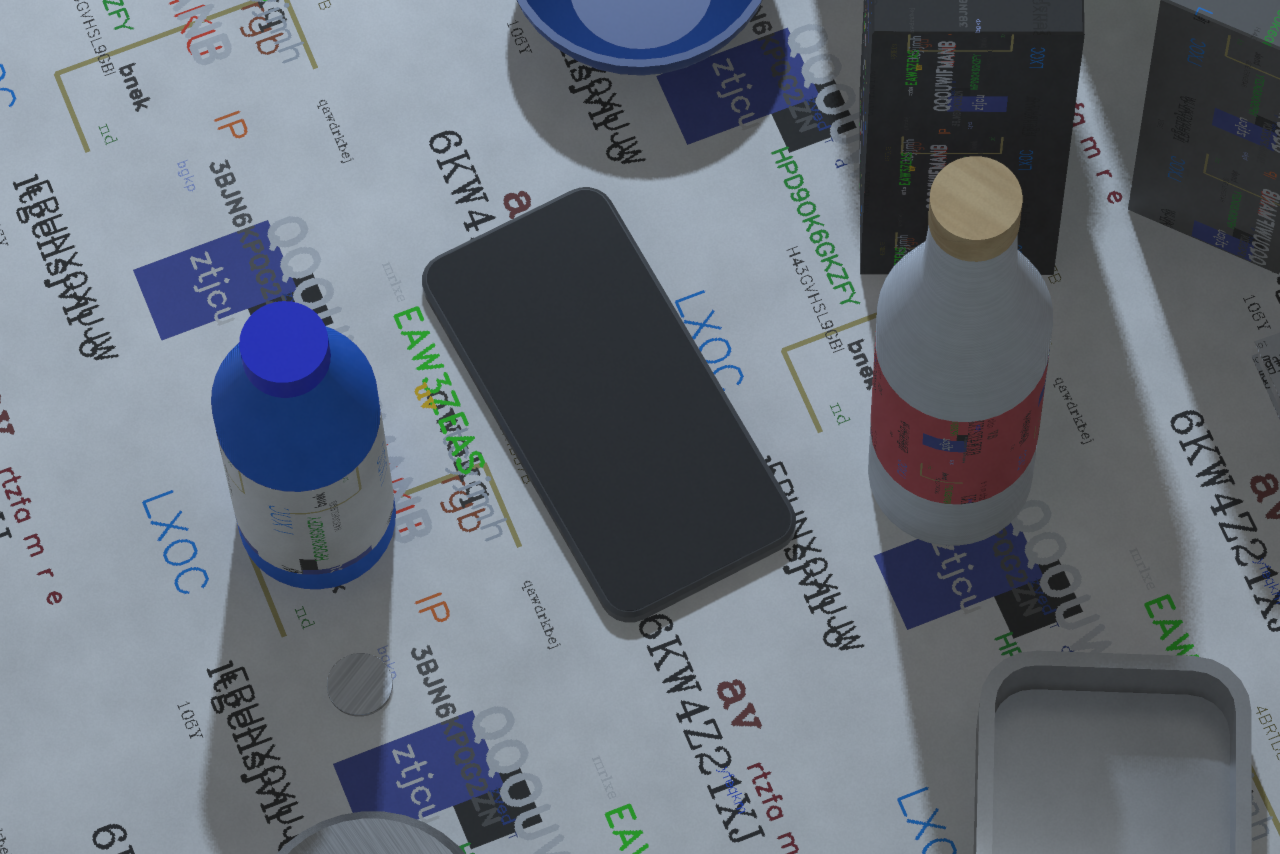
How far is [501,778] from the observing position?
6.352ft

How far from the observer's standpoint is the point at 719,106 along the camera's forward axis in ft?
6.685

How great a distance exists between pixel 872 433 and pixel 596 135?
0.587ft

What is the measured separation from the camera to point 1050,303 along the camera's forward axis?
185.1 cm

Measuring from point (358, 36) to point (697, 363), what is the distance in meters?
0.188

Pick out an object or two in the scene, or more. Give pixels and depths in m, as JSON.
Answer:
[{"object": "coin", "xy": [359, 684], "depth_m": 1.948}, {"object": "box", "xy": [962, 107], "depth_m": 1.880}]

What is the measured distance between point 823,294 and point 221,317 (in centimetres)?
22.2

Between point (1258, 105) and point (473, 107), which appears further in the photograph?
point (473, 107)

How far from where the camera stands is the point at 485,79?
2.043 m

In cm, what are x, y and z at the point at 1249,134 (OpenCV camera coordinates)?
(21.5, -10.3, 191.9)

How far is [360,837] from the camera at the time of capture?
189.1 cm

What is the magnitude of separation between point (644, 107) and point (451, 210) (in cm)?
8.3

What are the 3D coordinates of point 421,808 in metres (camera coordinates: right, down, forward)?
(-0.078, 0.135, 1.932)

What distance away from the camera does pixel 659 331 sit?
1.993 metres

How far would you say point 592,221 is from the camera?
2011 mm

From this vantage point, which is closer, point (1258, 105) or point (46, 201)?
point (1258, 105)

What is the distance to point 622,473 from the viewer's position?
197.2cm
